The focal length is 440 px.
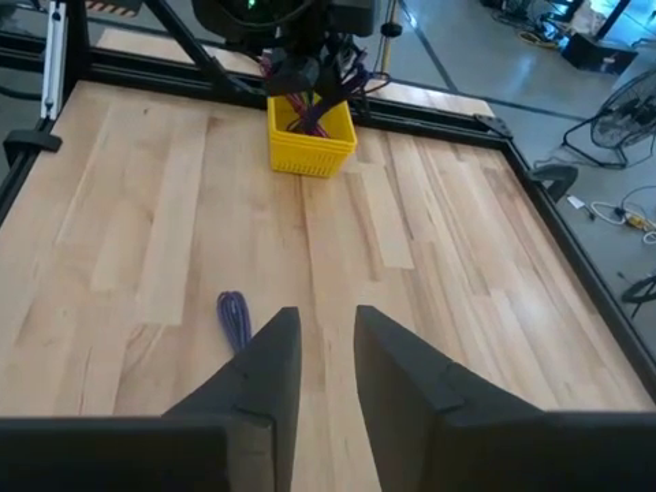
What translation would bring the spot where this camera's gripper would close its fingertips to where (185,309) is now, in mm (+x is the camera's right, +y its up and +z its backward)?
(-143, -44, -320)

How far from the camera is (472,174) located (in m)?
0.76

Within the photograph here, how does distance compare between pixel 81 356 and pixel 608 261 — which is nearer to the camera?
pixel 81 356

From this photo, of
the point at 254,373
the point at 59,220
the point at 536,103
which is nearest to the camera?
the point at 254,373

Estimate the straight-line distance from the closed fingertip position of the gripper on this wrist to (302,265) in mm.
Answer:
405

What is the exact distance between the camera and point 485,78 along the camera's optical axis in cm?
342.2

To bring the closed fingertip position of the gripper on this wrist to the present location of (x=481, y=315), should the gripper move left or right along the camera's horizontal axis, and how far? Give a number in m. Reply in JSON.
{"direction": "right", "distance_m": 0.181}

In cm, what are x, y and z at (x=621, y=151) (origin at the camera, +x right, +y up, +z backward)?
(193.1, 62.9, -309.9)

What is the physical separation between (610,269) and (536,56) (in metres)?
2.65

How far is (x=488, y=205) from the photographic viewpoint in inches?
27.77

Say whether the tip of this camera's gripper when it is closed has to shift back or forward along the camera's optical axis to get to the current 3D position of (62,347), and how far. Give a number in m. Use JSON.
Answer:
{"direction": "forward", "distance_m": 0.259}

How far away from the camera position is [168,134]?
60.5 centimetres

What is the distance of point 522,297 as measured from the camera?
58.6cm

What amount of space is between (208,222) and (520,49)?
4360 mm

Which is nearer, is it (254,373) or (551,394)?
(254,373)

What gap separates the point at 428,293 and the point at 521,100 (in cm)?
325.7

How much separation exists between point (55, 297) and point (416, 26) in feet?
13.30

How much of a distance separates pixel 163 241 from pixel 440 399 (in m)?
0.46

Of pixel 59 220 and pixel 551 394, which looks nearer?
pixel 59 220

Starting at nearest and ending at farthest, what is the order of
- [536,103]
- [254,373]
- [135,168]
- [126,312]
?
1. [254,373]
2. [126,312]
3. [135,168]
4. [536,103]

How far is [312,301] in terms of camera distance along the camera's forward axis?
0.48m

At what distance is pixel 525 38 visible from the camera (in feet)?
14.25

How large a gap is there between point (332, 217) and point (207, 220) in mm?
163

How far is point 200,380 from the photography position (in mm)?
387

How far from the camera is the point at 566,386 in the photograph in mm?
508

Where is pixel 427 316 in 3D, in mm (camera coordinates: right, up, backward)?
(112, -80, -517)

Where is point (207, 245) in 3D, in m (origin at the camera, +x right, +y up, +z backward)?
(-0.138, 0.001, -0.493)
